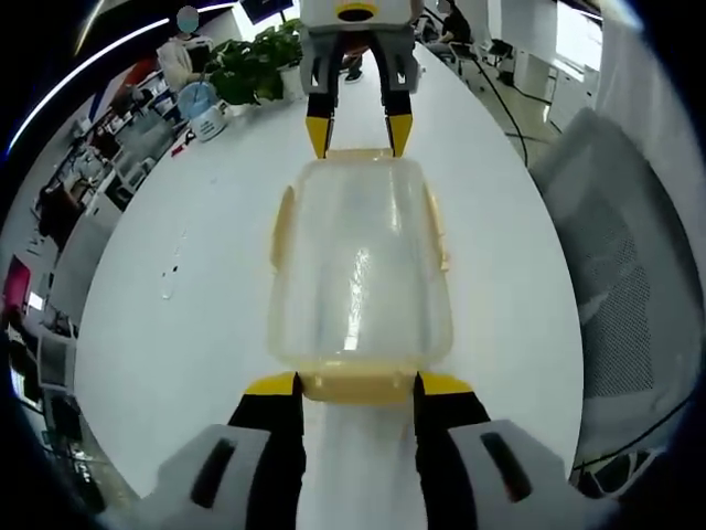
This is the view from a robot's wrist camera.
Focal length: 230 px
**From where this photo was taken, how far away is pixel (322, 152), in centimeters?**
19 cm

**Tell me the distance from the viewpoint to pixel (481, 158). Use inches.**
13 in

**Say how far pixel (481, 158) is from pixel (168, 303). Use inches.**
22 in

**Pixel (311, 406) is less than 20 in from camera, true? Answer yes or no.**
Yes

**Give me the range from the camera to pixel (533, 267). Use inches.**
9 in

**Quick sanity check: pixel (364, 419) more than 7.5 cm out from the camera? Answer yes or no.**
Yes

